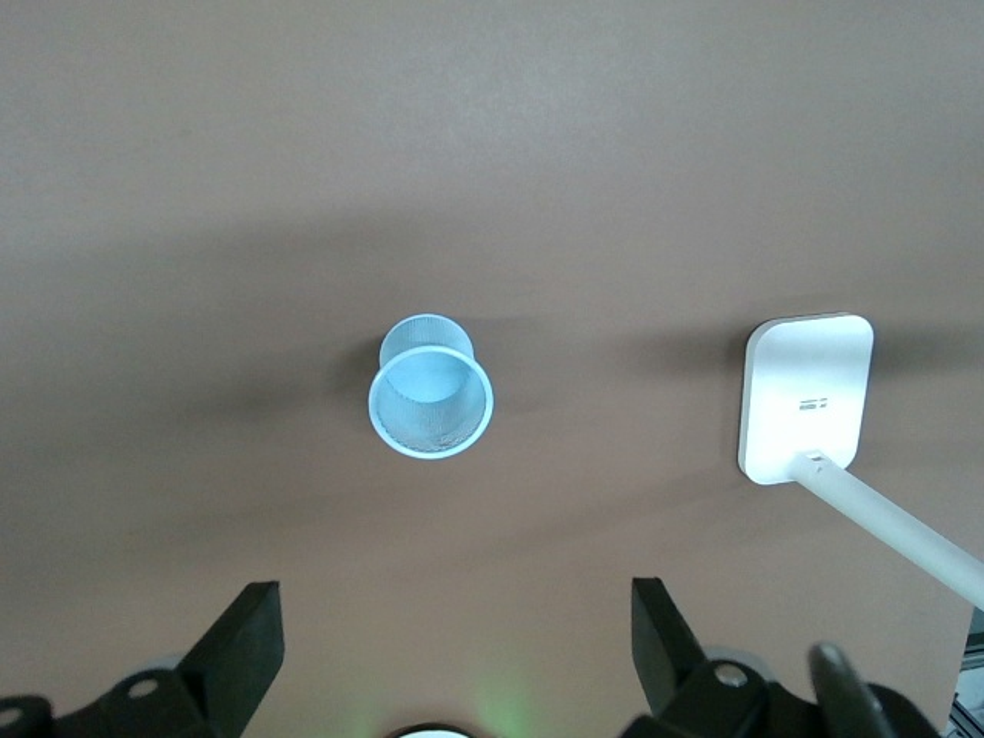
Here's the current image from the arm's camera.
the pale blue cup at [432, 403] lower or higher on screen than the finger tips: higher
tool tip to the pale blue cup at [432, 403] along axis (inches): 14.3
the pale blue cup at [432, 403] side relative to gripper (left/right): left
